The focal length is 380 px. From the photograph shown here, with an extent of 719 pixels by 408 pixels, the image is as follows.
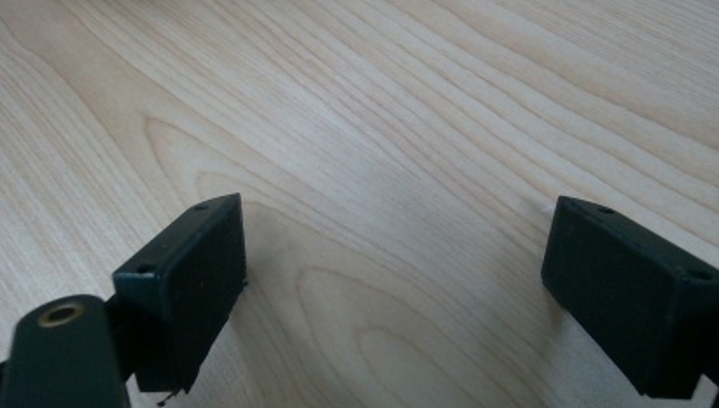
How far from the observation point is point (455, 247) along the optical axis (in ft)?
0.353

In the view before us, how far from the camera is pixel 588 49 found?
0.463 ft

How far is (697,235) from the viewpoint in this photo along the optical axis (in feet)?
0.356

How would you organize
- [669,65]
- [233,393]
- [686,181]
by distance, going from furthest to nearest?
1. [669,65]
2. [686,181]
3. [233,393]

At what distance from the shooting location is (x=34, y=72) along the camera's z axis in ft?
0.456

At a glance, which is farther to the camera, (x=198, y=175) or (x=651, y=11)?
(x=651, y=11)

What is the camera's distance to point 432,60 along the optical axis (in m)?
0.139

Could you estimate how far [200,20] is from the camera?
0.150 metres

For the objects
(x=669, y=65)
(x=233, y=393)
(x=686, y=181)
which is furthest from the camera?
(x=669, y=65)

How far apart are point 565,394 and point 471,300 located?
0.100ft

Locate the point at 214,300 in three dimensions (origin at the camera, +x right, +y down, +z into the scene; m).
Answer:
(-0.029, 0.019, 0.077)

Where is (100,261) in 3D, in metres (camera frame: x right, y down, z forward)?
(-0.074, 0.016, 0.107)

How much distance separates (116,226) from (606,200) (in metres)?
0.146

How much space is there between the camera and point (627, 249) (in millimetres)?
67

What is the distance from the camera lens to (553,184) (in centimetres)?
11.6

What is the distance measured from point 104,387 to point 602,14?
191mm

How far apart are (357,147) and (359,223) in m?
0.026

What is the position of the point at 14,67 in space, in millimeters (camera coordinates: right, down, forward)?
(-129, -51, 140)

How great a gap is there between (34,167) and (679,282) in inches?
6.63

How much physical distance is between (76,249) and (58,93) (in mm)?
64

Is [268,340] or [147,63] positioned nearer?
[268,340]

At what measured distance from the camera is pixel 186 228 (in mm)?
74

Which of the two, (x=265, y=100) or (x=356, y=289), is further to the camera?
(x=265, y=100)
